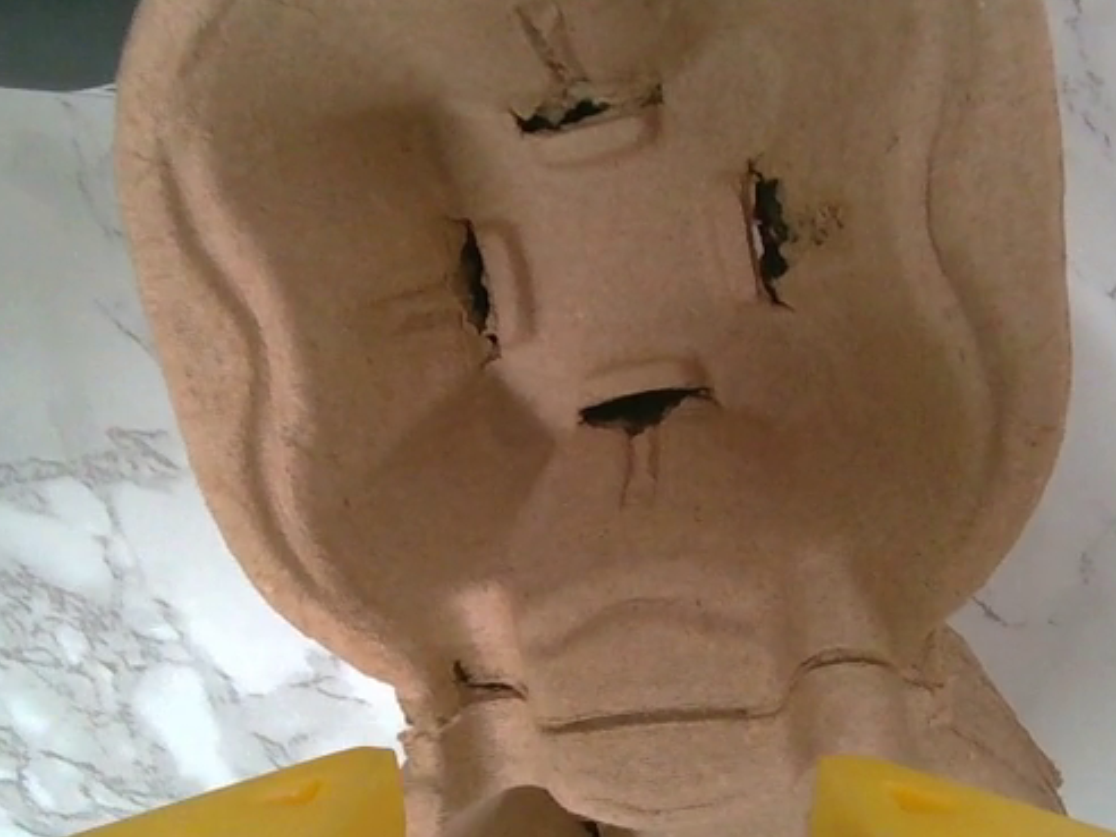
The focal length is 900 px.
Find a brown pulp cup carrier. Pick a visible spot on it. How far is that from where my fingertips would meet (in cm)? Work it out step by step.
Where the fingertips would meet: pixel (608, 794), depth ≈ 9.3 cm
Brown pulp cup carrier: pixel (595, 243), depth ≈ 13.9 cm
Ahead = object depth − fingertip depth = 13.9 − 9.3 = 4.6 cm
Right of the fingertips ≈ -0.2 cm
Down from the fingertips ≈ -6.8 cm
Total distance = √(ahead² + right² + down²) = √(4.6² + (-0.2)² + (-6.8)²) = 8.2 cm
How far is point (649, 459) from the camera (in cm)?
13.2
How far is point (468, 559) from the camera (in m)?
0.127
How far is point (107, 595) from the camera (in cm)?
21.0
